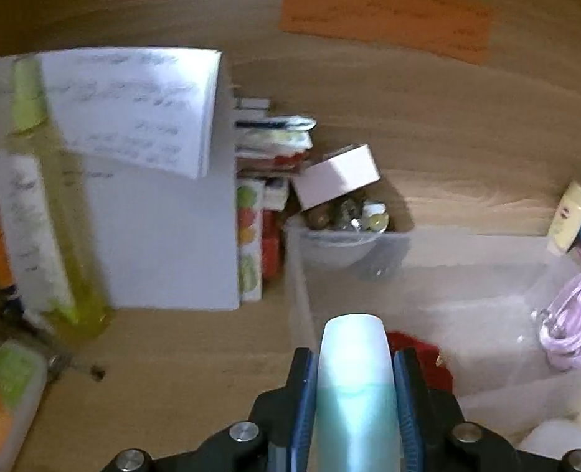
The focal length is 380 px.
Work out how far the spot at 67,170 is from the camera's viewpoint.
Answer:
Its depth is about 24.9 cm.
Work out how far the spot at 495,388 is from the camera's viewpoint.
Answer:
Its depth is about 25.1 cm.
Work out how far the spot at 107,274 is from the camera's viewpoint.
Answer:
Its depth is about 29.6 cm.
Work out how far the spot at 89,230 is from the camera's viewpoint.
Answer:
Its depth is about 27.6 cm.
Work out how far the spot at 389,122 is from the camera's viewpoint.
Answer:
Its depth is about 37.0 cm.
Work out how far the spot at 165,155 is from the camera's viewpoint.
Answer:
Its depth is about 20.3 cm.
